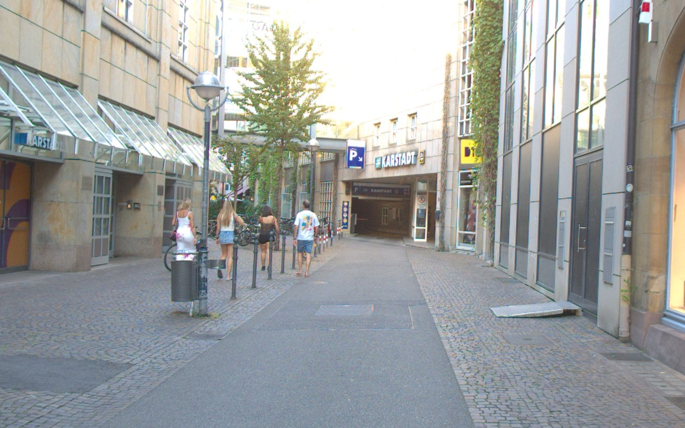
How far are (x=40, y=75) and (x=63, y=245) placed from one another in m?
3.66

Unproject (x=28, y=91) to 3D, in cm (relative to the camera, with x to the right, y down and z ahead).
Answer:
(-601, -225, 1503)

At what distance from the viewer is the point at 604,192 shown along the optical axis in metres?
10.5

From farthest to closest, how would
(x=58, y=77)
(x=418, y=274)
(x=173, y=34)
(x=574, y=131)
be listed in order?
(x=173, y=34), (x=418, y=274), (x=58, y=77), (x=574, y=131)

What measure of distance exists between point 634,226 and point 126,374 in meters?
6.07

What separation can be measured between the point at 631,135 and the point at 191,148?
54.8ft

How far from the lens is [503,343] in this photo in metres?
9.05

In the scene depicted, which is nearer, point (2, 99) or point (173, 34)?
point (2, 99)

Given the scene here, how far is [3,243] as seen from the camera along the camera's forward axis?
15.8m

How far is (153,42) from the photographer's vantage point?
21.8m

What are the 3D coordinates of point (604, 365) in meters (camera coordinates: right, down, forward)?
(2.71, 1.50, 7.76)

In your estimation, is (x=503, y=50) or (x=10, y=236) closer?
(x=10, y=236)

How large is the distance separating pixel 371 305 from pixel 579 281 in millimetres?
3440

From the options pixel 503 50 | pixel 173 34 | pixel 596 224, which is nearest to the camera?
pixel 596 224

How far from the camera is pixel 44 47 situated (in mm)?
15240

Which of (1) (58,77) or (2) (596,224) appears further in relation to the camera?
(1) (58,77)

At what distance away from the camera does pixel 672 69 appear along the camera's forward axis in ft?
28.2

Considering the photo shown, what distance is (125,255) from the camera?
2233 centimetres

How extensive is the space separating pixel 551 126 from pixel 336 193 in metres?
32.7

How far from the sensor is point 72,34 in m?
16.5

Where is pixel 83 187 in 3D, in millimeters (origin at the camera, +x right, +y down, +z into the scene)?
(-5656, -555, 17057)

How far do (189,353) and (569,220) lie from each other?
692 cm

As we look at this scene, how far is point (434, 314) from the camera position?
11.4 meters
